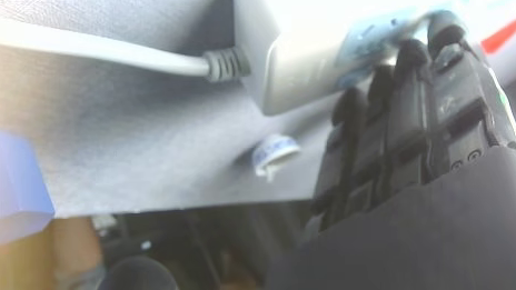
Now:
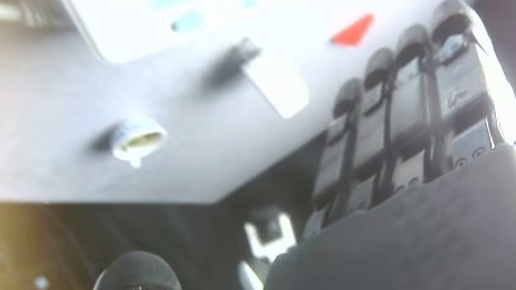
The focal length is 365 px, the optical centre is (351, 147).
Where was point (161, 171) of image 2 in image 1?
[279, 174]
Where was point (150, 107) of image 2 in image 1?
[289, 126]
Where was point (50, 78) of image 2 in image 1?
[215, 113]
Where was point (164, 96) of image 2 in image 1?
[304, 116]
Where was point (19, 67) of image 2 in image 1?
[192, 107]
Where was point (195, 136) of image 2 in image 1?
[316, 145]
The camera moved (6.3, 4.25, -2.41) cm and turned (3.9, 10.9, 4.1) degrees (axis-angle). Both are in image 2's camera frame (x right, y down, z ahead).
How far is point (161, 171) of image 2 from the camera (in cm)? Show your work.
Match in image 1: (279, 174)
Lens distortion: small
Corrected for the turn = (279, 174) rotated by (-3.9, -10.9, -4.1) degrees = (205, 210)
Shift in x = 205 − 161 = 44 px
Pixels from centre = 205 − 351 = -146 px
Depth = (focal length × move right − pixels from centre × move ahead) ÷ shift = (365 × 6.3 − (-146) × (-2.41)) ÷ 44 = (2299.5 − 351.86) ÷ 44 = 1947.64 ÷ 44 = 44.3 cm
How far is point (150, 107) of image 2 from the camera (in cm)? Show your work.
Match in image 1: (289, 126)
Lens distortion: small
Corrected for the turn = (289, 126) rotated by (-3.9, -10.9, -4.1) degrees = (214, 158)
Shift in x = 214 − 150 = 64 px
Pixels from centre = 214 − 351 = -137 px
Depth = (focal length × move right − pixels from centre × move ahead) ÷ shift = (365 × 6.3 − (-137) × (-2.41)) ÷ 64 = (2299.5 − 330.17) ÷ 64 = 1969.33 ÷ 64 = 30.8 cm
